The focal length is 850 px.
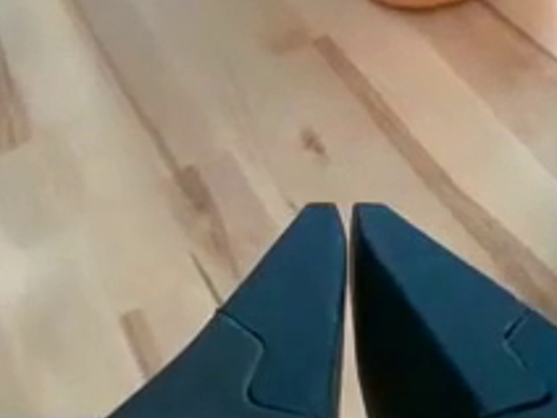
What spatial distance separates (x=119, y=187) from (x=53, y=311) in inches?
2.93

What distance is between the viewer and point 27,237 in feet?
1.447

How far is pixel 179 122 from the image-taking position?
475 mm

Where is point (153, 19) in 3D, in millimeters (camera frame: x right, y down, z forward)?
(-78, -119, 528)

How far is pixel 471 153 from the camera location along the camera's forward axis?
44.1 cm

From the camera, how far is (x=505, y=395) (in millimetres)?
64

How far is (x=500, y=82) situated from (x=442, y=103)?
35 mm

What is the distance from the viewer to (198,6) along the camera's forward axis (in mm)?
530

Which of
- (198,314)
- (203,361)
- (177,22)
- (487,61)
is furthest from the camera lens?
(177,22)

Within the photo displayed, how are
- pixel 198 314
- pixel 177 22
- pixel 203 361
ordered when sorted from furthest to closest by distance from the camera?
pixel 177 22
pixel 198 314
pixel 203 361

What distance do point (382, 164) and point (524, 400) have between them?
0.384 meters

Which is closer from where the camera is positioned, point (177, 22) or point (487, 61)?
point (487, 61)

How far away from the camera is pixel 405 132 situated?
45.4 cm

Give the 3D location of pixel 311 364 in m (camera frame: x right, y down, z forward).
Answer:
(0.003, 0.012, 0.068)

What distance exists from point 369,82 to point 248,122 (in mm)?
71

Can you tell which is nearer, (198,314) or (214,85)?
(198,314)

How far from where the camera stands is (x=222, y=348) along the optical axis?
0.070 meters

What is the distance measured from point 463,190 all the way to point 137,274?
0.165 meters

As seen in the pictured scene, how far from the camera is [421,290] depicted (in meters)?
0.082

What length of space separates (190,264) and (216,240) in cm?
1.8

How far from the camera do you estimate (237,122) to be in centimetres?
47.0

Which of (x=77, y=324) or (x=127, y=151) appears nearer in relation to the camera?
(x=77, y=324)

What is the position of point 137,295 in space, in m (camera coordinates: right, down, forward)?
(-0.067, 0.040, 0.416)
